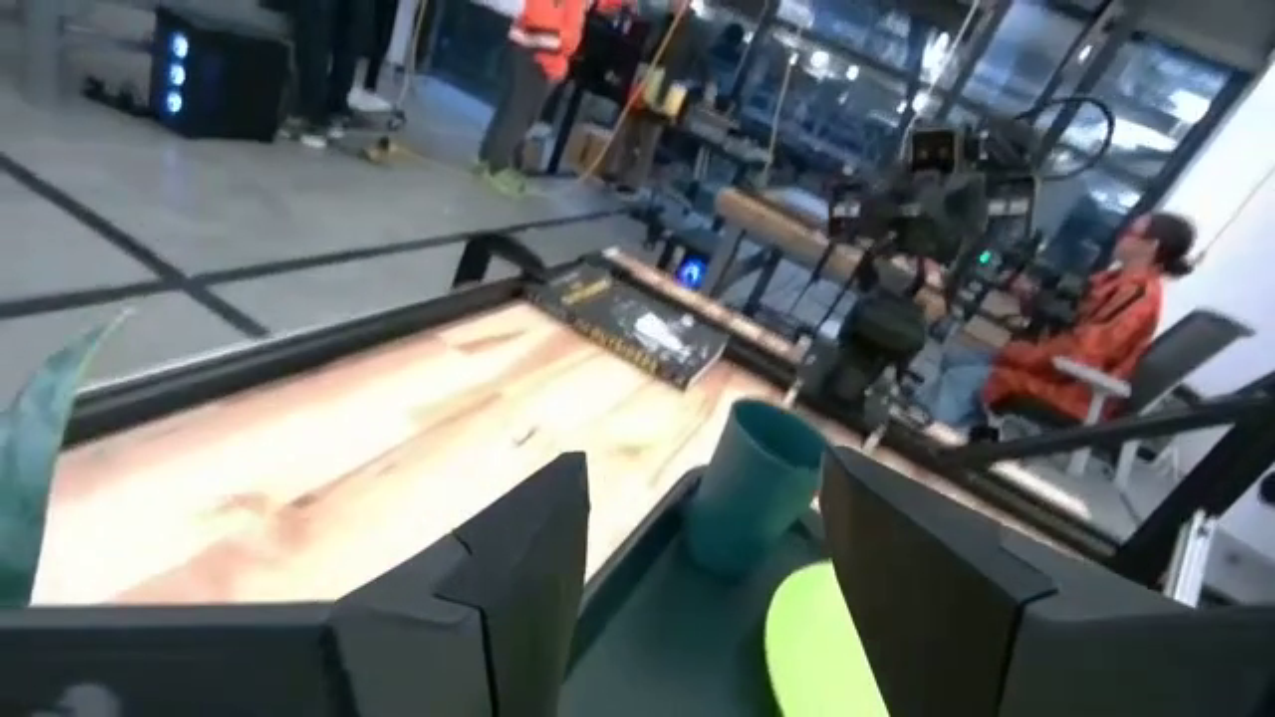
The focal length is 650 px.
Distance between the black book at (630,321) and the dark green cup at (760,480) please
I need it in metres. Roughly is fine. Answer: About 0.37 m.
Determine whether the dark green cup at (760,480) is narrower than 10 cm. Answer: Yep.
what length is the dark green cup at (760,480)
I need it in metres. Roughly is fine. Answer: About 0.12 m.
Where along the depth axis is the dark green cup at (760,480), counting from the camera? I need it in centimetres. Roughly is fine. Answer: About 40 cm.
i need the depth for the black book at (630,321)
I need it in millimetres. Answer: About 739 mm.
